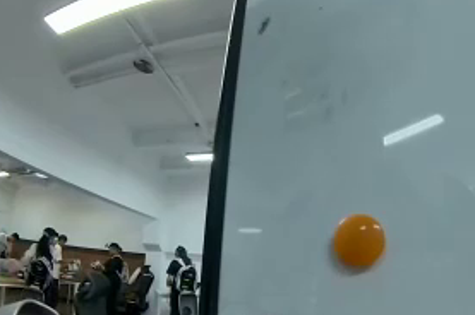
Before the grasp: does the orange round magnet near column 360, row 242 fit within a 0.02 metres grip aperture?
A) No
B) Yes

A

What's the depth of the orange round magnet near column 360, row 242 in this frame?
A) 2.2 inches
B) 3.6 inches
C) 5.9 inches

C

